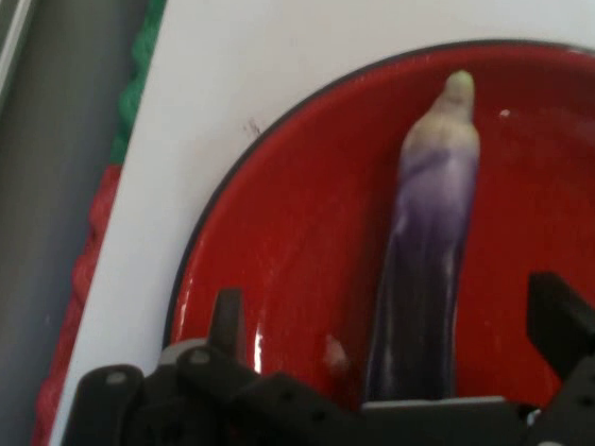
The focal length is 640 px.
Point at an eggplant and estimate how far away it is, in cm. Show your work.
Pixel: (410, 361)
Edge pixels: (390, 233), (464, 241)
Size in the image = sqrt((464 - 390)**2 + (241 - 233)**2) = 74 px
Real size ~ 3.0 cm
Depth = focal length * real size / size in the image = 640 * 3.0 / 74 = 25.9 cm
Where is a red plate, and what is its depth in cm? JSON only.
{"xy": [292, 228], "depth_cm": 28.8}
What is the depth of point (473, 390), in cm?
26.5
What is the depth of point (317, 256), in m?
0.288
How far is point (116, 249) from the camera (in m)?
0.310
